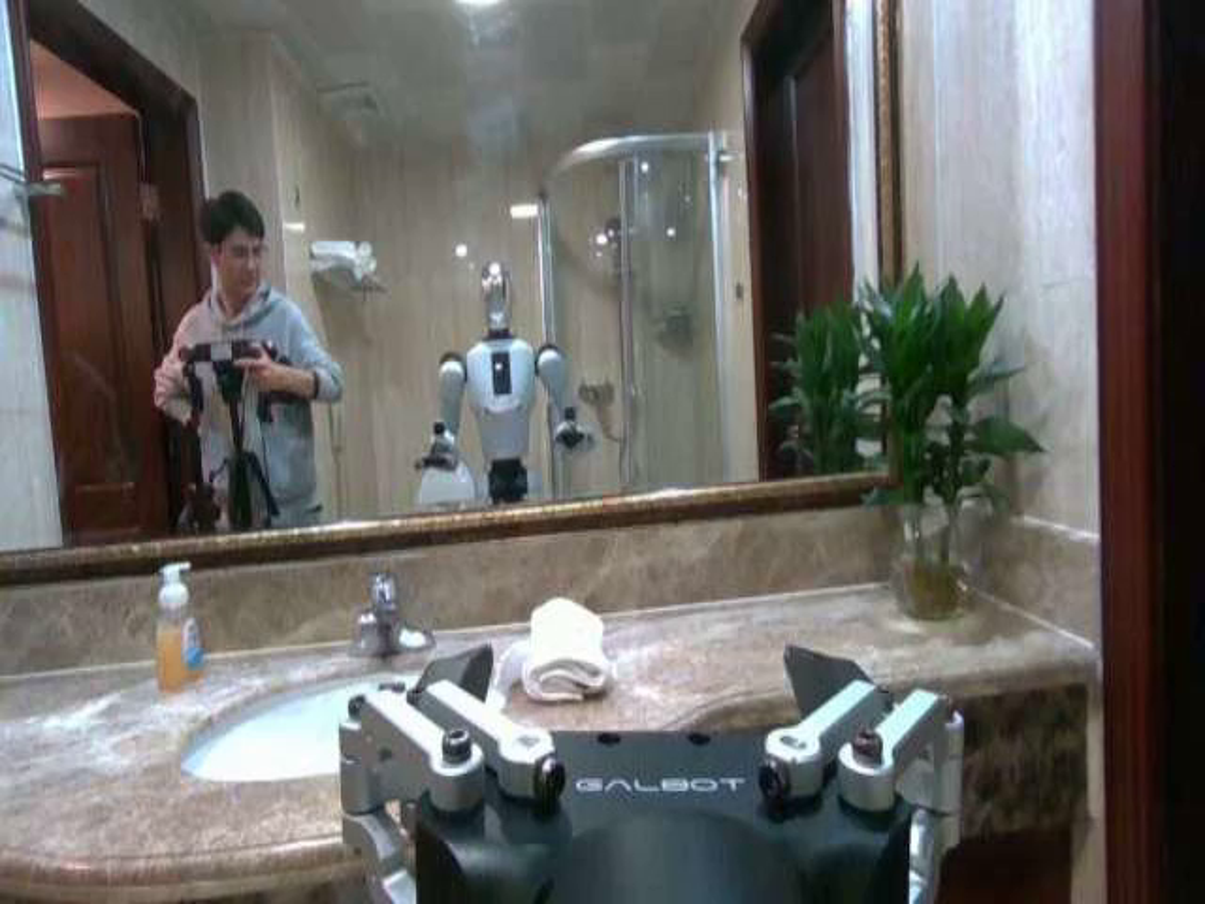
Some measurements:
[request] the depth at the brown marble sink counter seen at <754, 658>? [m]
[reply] Approximately 0.929 meters.
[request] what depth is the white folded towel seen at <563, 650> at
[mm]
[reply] It's 848 millimeters away.
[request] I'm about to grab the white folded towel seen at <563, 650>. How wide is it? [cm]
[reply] Close to 11.2 centimeters.
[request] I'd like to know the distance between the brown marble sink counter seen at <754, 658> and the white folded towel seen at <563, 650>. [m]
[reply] About 0.297 meters, straight-line.
